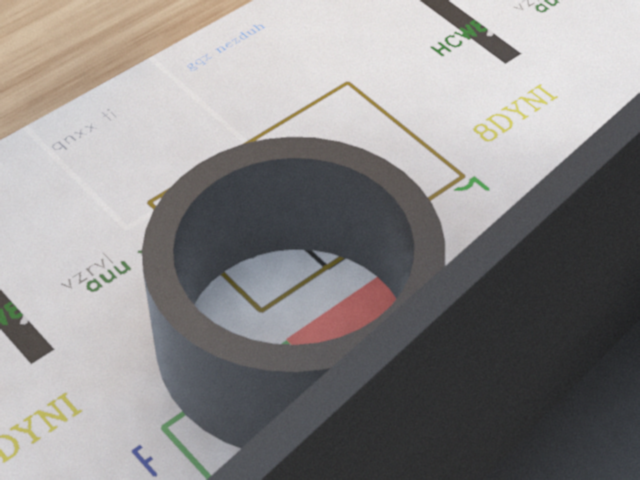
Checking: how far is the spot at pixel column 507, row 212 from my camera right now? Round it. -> 0.37 m.
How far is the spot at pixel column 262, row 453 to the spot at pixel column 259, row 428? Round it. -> ~0.13 m
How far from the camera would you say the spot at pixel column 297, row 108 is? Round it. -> Around 0.57 m.
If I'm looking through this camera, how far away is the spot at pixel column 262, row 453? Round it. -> The depth is 0.33 m.
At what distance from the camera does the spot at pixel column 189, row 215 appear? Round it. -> Its depth is about 0.47 m.
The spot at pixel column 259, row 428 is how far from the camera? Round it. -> About 0.45 m from the camera.
